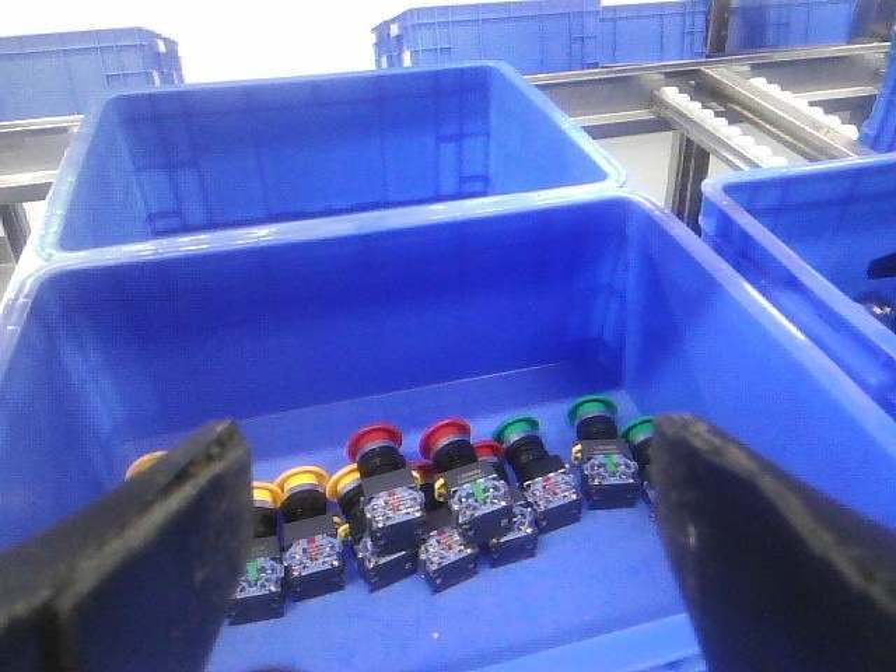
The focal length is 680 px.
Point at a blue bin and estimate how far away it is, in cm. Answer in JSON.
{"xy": [172, 167], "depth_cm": 73.2}
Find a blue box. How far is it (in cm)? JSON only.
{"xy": [58, 73], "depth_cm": 129.9}
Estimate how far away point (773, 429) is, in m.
0.390
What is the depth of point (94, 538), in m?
0.069
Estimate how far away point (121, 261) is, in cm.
43.7
